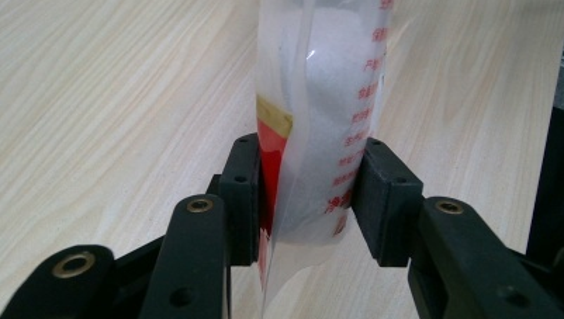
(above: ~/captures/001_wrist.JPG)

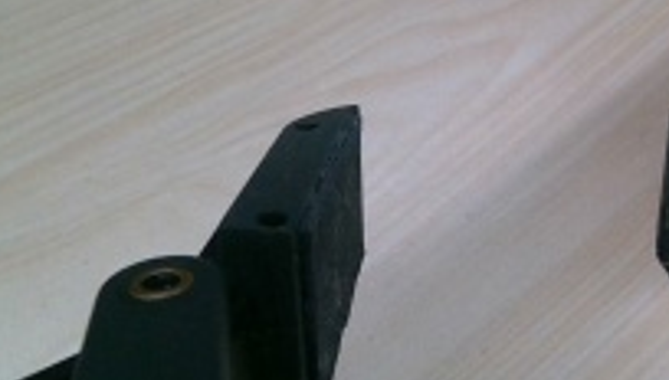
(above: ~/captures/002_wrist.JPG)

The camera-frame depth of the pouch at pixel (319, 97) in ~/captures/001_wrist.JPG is 73 millimeters.
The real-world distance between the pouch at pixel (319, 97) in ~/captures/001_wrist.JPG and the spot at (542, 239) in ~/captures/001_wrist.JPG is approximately 290 millimeters.
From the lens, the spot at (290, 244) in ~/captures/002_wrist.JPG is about 79 millimeters away.
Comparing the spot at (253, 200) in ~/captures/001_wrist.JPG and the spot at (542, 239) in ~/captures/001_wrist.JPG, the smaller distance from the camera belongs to the spot at (253, 200) in ~/captures/001_wrist.JPG.
